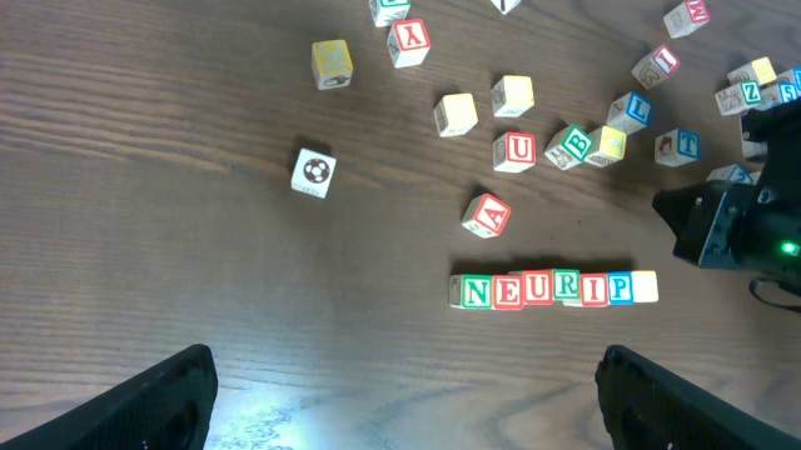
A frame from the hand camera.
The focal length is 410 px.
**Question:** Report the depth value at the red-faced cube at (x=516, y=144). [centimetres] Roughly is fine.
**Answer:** I'd estimate 39 cm.

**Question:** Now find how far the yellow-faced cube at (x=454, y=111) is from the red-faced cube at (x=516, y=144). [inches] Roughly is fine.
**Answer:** Straight line: 3 in.

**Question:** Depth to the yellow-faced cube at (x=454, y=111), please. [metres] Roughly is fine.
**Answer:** I'd say 0.38 m.

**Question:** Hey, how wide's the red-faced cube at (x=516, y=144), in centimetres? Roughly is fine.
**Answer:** roughly 4 cm

